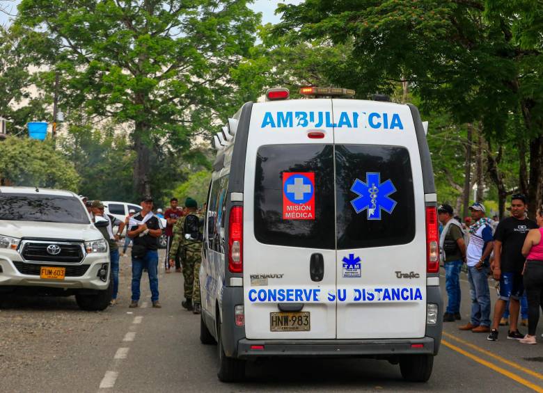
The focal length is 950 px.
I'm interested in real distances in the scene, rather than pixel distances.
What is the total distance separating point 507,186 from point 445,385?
1900 inches

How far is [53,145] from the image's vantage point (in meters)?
48.8

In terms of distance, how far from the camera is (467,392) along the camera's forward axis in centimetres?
835

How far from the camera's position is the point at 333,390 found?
8.41m

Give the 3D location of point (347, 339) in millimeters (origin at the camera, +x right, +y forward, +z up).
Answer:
(672, 8336, -1258)

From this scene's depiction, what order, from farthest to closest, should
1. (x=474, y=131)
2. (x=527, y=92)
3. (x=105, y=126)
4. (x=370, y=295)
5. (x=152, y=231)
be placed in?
(x=105, y=126), (x=474, y=131), (x=527, y=92), (x=152, y=231), (x=370, y=295)

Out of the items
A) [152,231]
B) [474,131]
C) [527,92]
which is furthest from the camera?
[474,131]

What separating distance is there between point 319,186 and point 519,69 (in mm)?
12275

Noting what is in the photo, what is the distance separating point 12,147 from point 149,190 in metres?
10.3

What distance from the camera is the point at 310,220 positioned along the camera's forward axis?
329 inches

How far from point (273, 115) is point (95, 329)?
5.72 meters

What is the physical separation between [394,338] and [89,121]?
1783 inches

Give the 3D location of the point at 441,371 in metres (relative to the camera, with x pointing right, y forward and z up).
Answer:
(1.73, 9.62, -1.79)

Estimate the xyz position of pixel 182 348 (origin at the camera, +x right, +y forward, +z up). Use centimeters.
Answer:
(-106, 1125, -181)

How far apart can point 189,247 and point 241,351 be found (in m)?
7.53

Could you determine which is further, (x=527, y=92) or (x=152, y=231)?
(x=527, y=92)

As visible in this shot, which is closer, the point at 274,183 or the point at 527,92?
the point at 274,183

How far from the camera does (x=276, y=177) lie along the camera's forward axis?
8.39 m

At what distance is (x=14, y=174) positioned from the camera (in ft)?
144

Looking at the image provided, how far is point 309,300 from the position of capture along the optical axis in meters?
8.33

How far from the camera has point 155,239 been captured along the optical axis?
16031 millimetres

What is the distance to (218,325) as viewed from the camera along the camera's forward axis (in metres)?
9.04

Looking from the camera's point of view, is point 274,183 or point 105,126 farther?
point 105,126
